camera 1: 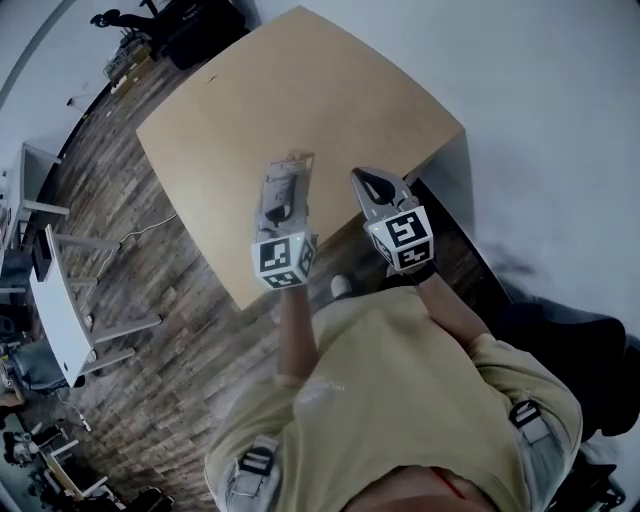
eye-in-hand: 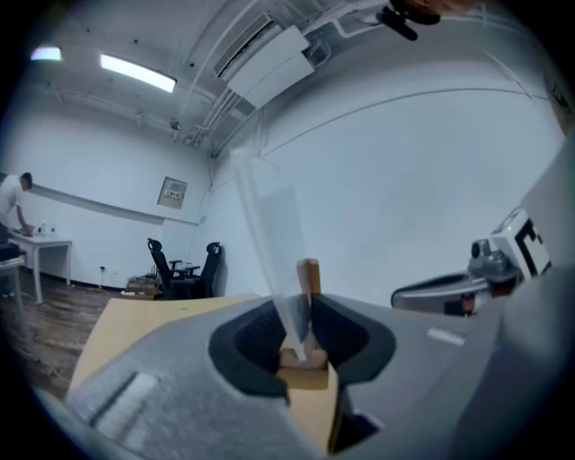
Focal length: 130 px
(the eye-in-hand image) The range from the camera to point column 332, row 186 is 0.787 metres.
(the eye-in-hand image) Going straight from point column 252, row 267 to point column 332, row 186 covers 0.927 metres.
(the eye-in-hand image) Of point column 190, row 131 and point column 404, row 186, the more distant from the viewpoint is point column 190, row 131.
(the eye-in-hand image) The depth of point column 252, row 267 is 1.153 metres.
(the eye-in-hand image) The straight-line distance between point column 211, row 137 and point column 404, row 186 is 3.062 metres.
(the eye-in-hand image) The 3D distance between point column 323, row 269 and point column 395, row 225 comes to 0.430 metres.
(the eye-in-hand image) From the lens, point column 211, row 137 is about 2.121 metres away.
